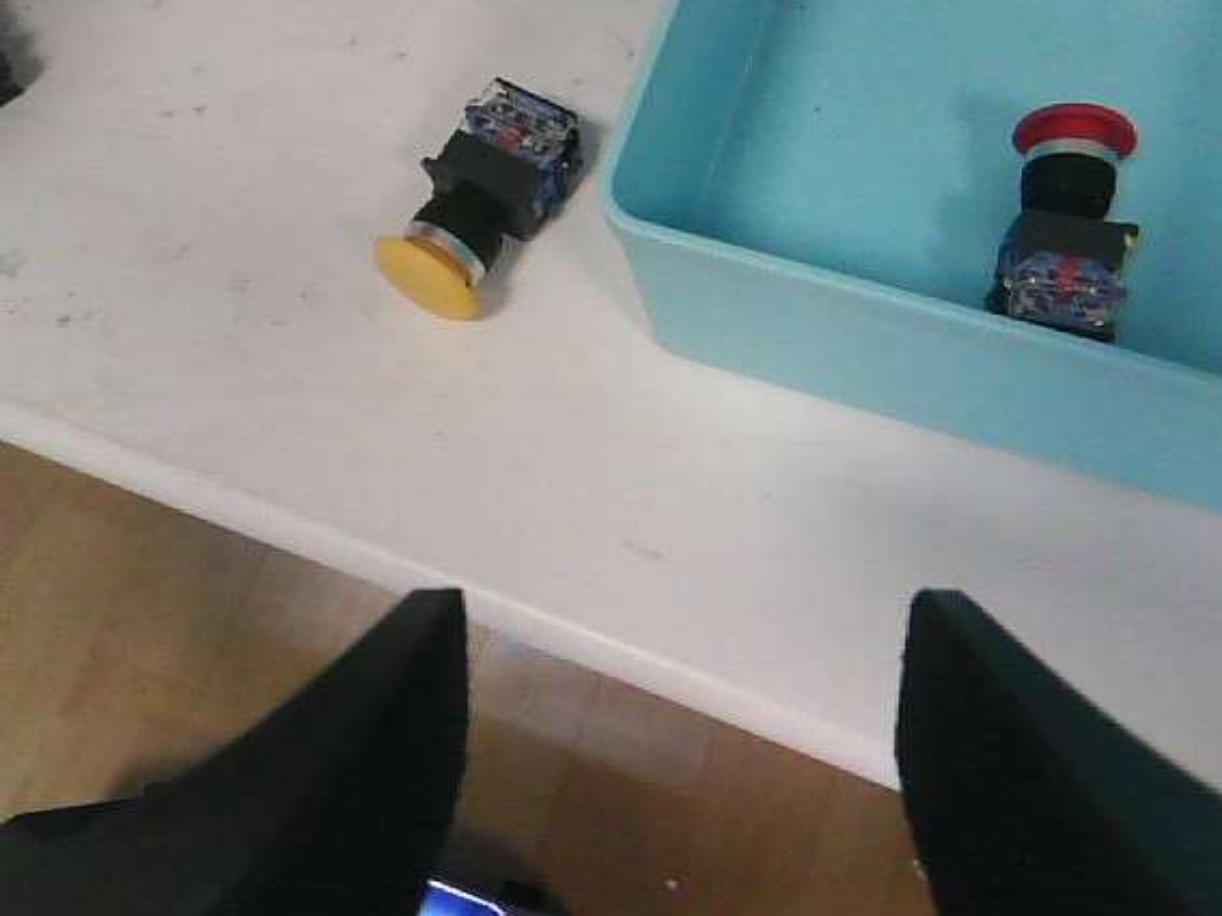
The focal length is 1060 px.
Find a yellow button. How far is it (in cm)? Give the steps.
Position in the image: (419, 268)
Opposite edges: (379, 237), (474, 312)
Apparent size = sqrt((474 - 379)^2 + (312 - 237)^2) = 121 px
True size: about 3.8 cm
Distance = focal length * true size / apparent size = 1060 * 3.8 / 121 = 33.3 cm
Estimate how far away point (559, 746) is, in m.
1.023
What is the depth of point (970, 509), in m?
0.343
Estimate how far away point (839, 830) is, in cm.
100.8
